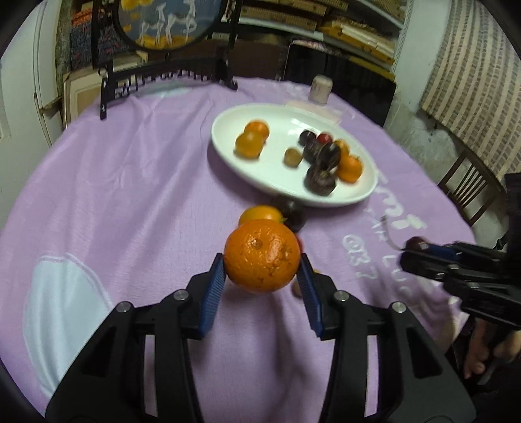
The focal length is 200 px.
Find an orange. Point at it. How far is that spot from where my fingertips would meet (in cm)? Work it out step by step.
Where the fingertips would meet: at (260, 258), depth: about 13.1 cm
Orange: at (261, 254), depth: about 10.1 cm
Ahead = object depth - fingertip depth = 10.1 - 13.1 = -3.0 cm
Right of the fingertips: about 0.1 cm
Down from the fingertips: about -1.0 cm
Total distance = sqrt(ahead^2 + right^2 + down^2) = sqrt((-3.0)^2 + 0.1^2 + (-1.0)^2) = 3.2 cm
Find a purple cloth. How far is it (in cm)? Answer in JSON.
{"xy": [134, 201], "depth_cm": 18.8}
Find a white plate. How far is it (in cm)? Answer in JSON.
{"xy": [283, 132], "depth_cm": 33.8}
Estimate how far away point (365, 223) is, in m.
0.233
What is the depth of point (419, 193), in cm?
31.7
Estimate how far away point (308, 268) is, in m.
0.099
